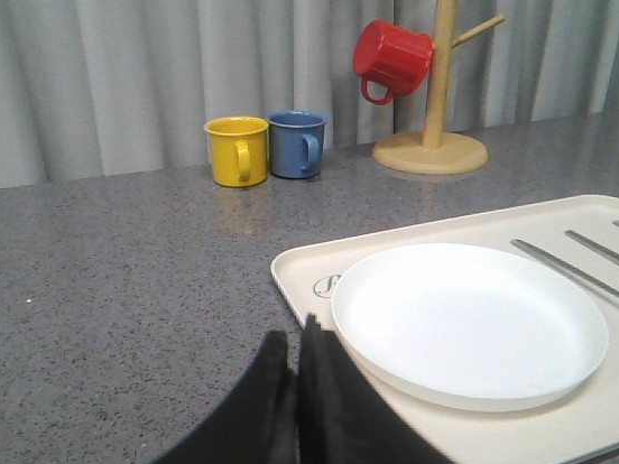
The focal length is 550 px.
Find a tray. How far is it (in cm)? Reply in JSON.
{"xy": [510, 448], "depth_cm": 30.1}
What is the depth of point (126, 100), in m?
0.674
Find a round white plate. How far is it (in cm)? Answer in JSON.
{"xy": [468, 327], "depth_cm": 39.5}
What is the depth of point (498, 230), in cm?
53.7
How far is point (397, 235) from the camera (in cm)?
51.6
